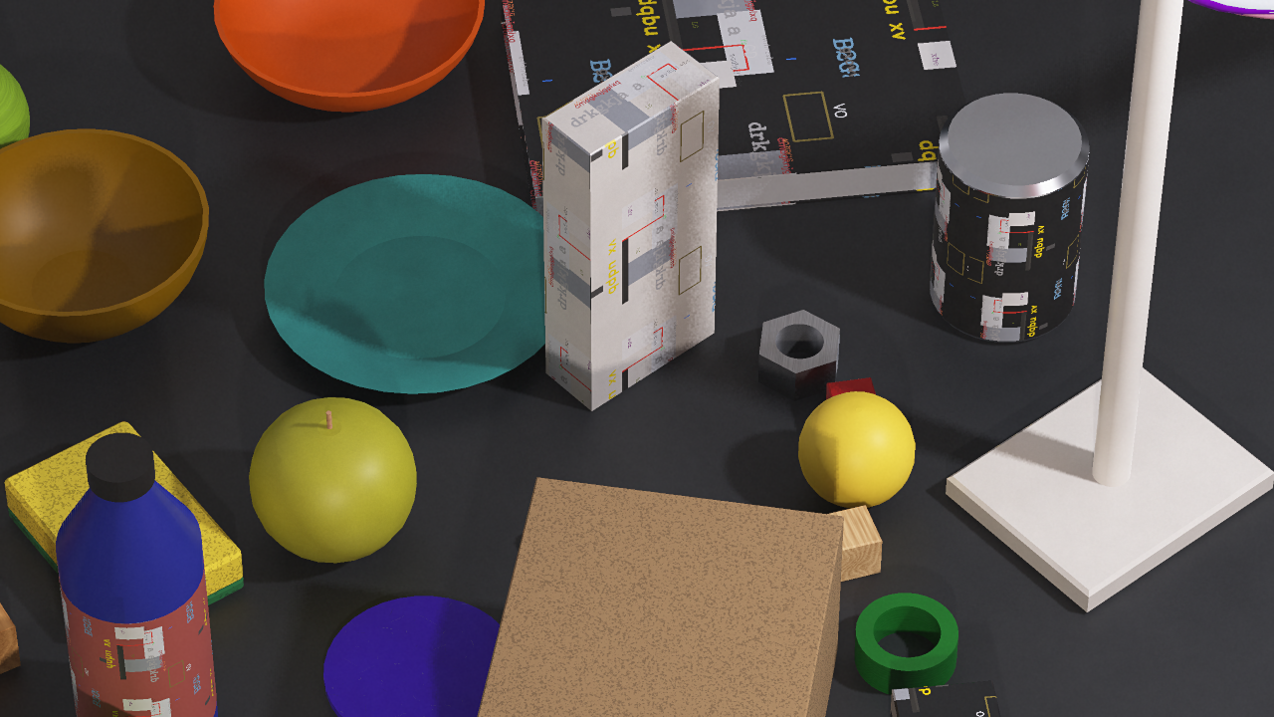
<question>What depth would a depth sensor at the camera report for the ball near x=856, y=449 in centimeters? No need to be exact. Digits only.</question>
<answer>234</answer>
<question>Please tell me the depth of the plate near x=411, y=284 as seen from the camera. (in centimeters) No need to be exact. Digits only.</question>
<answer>248</answer>
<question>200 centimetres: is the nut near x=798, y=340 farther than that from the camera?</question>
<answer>yes</answer>
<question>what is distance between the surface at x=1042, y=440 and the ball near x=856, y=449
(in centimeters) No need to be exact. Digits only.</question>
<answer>11</answer>
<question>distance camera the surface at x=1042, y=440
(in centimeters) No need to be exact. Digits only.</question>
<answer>240</answer>
